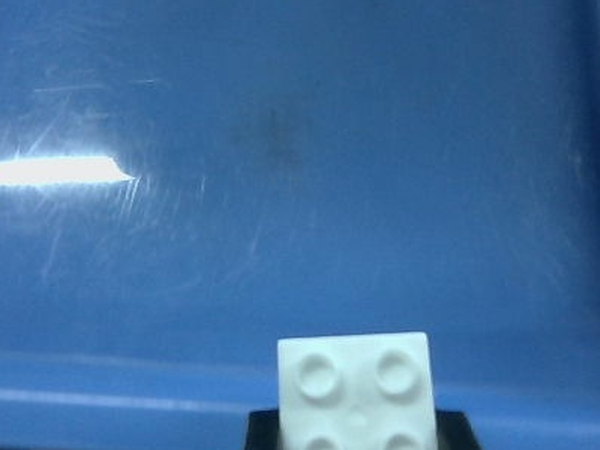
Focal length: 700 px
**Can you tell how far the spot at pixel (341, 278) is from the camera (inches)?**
8.6 inches.

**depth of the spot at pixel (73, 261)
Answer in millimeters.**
221 millimeters.

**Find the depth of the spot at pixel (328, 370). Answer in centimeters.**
14.7 centimeters.

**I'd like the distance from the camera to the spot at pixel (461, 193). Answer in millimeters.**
226 millimeters.

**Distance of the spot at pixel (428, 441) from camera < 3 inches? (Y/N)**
N.

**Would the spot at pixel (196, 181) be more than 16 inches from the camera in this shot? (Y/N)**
N.

